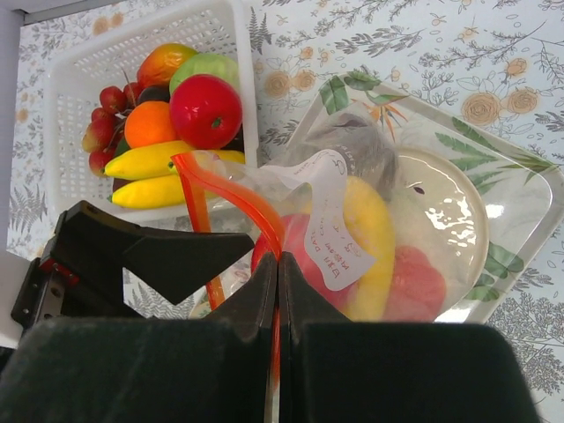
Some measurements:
Which is the far one, point (261, 59) or point (47, 33)? Answer in a sentence.
Of the two, point (261, 59) and point (47, 33), the farther is point (47, 33).
What's the depth to point (19, 229)? A rough figure will do. Answer in a sentence.
In this image, the depth of point (19, 229) is roughly 699 millimeters.
Tell me: point (25, 186) or point (104, 233), which is nearer the camera? Answer in a sentence.
Comparing how far point (25, 186) and point (104, 233) are from the camera, the nearer is point (104, 233).
Is point (190, 28) set back farther from the camera than point (500, 114)? Answer yes or no.
Yes
